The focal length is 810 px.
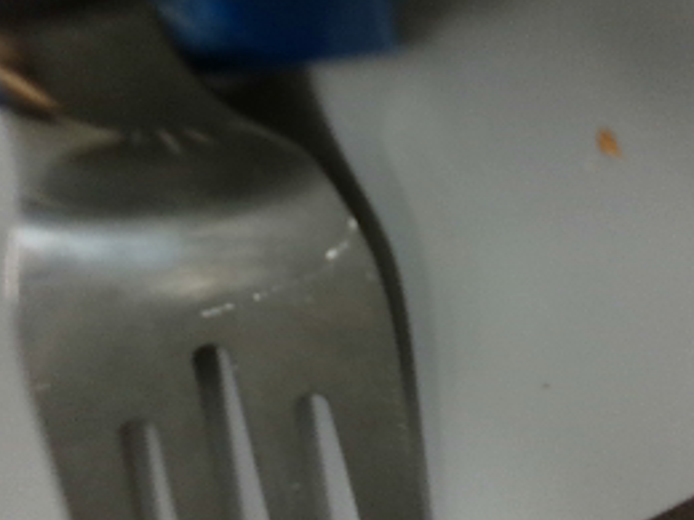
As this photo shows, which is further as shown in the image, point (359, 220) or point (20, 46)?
point (359, 220)

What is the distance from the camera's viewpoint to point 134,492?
101mm

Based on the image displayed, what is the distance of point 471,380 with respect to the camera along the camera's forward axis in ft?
0.318

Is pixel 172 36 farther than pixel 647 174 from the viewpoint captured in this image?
No

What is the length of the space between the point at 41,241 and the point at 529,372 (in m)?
0.058

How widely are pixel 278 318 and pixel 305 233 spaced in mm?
11

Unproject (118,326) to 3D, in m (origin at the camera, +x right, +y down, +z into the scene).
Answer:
(-0.026, 0.008, 0.095)

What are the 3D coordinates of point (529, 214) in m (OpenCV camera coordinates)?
(0.021, -0.005, 0.092)

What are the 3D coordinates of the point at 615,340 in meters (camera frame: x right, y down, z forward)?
(0.031, 0.009, 0.095)

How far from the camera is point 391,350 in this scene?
0.094 metres

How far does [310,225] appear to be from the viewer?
9.0cm

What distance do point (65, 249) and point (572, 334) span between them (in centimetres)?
5.9

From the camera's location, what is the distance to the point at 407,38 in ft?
0.288

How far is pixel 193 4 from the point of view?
0.196ft

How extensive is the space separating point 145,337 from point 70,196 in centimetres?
1.8

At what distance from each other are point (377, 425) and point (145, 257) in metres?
0.033

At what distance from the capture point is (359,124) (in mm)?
90

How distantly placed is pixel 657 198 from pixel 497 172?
1.8cm

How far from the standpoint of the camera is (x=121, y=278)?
9.3cm

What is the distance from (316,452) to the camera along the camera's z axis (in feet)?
0.323

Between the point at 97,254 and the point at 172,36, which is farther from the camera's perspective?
the point at 97,254
